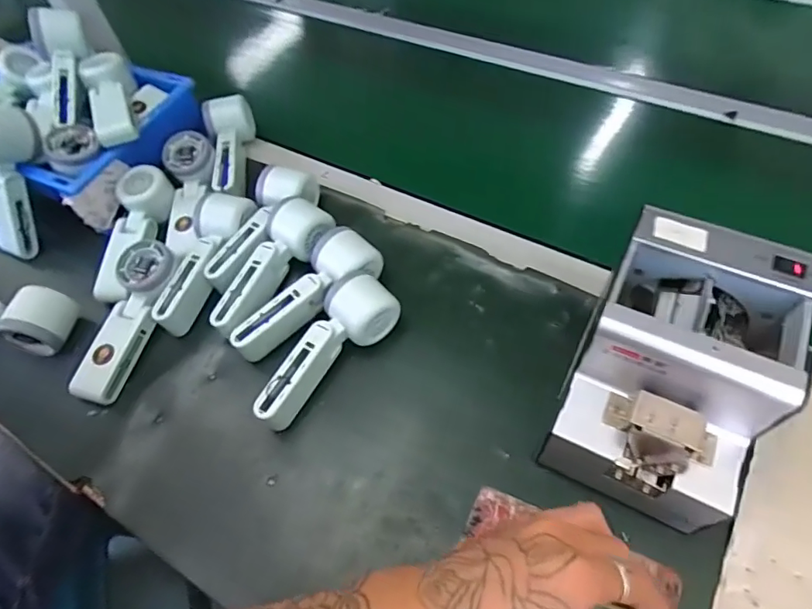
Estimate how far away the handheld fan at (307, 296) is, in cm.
50.9
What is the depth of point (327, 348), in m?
0.44
